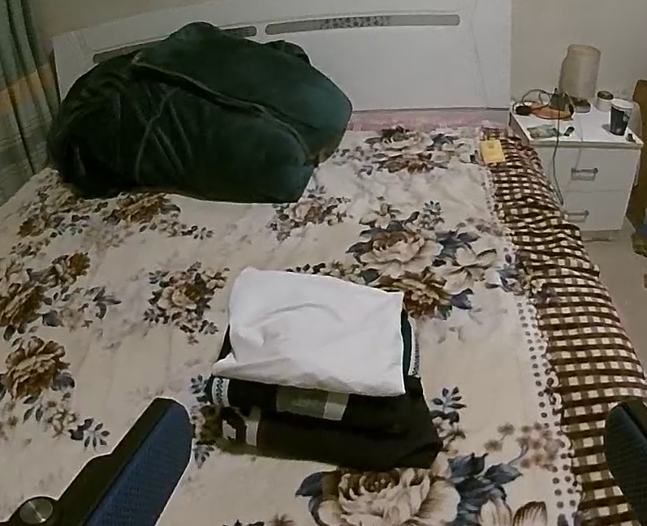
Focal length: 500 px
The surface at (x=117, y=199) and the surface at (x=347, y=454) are 0.962 m apart.
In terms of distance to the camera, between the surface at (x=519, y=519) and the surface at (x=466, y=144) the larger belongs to the surface at (x=466, y=144).
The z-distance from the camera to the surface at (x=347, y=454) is 0.615 m.
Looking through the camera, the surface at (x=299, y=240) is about 1.045 m away.
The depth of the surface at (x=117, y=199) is 1.253 m.
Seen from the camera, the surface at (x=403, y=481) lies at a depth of 0.602 m.
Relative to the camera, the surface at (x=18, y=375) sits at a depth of 0.806 m.
